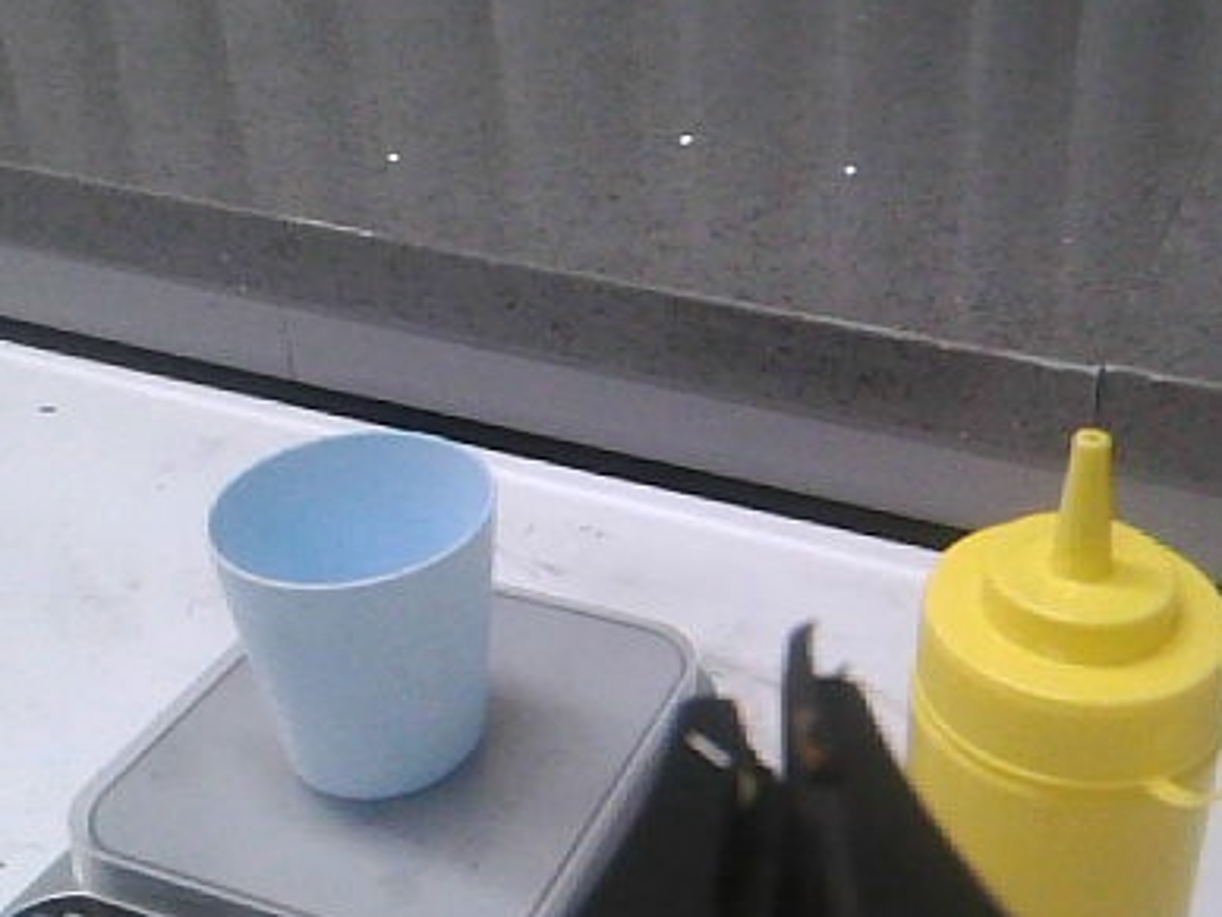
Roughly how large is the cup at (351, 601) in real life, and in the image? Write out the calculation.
True size ~ 9.9 cm
Endpoints: (351, 436), (351, 798)
Size in pixels = 798 - 436 = 362 px
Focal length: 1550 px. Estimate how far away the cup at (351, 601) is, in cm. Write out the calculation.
Distance from the camera = focal length * true size / size in pixels = 1550 * 9.9 / 362 = 42.4 cm
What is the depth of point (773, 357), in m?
0.586
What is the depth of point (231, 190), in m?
0.680
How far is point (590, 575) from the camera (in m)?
0.591
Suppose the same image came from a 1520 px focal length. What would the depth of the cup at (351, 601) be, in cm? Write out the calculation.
Distance from the camera = focal length * true size / size in pixels = 1520 * 9.9 / 362 = 41.6 cm
